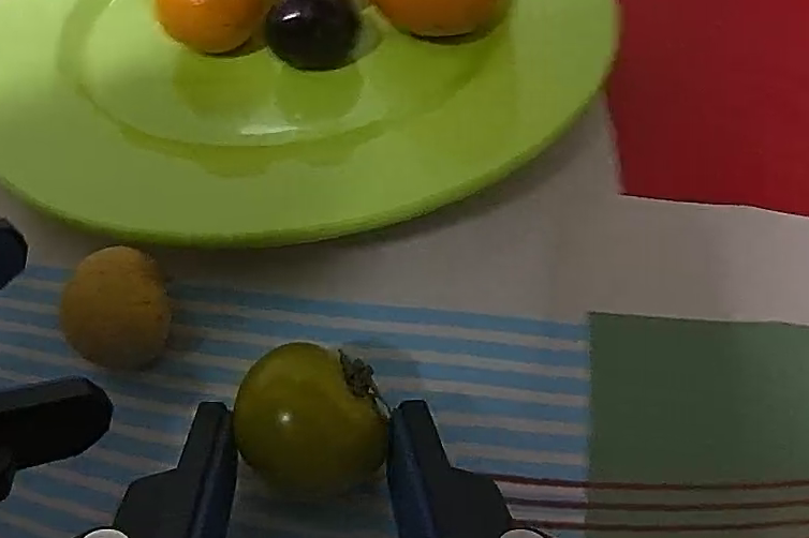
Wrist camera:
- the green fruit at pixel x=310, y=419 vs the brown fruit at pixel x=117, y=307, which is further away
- The brown fruit.
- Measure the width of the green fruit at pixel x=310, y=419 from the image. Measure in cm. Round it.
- ~3 cm.
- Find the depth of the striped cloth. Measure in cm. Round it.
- ~12 cm.
